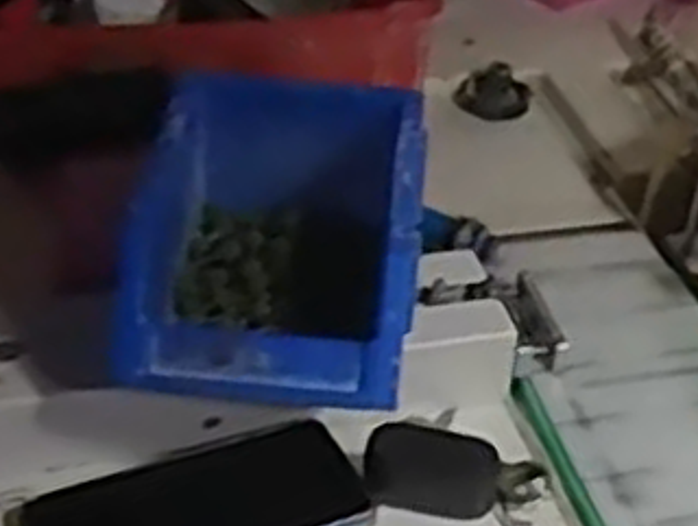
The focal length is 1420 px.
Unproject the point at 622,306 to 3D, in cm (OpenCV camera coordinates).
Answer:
(14.6, 2.3, 75.3)

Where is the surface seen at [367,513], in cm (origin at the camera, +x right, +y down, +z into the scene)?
(0.8, 11.2, 63.1)

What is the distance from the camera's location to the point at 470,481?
0.640 meters

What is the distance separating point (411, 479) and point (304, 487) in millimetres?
49

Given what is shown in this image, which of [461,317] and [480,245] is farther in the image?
[480,245]

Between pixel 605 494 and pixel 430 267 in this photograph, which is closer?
pixel 605 494

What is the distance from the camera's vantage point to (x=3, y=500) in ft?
2.103

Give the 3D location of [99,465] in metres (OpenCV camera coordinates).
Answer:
(-0.115, 0.093, 0.658)

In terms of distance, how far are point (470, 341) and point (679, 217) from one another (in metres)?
0.192

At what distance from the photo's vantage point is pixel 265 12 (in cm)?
89.8

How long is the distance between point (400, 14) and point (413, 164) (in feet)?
0.745

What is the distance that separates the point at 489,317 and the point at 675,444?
0.353 ft

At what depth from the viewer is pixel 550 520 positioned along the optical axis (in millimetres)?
638

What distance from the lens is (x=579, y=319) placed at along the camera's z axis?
0.738m

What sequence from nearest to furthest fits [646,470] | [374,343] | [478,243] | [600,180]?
[374,343]
[646,470]
[478,243]
[600,180]

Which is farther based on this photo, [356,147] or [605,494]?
[356,147]

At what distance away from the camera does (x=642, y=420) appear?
68.2 centimetres

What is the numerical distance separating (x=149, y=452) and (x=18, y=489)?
2.37 inches

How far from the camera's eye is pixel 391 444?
0.644m

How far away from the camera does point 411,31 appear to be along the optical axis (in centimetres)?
88.1

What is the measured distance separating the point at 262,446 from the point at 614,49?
485mm

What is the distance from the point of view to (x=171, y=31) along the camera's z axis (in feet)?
2.807

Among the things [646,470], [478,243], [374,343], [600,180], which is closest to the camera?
[374,343]
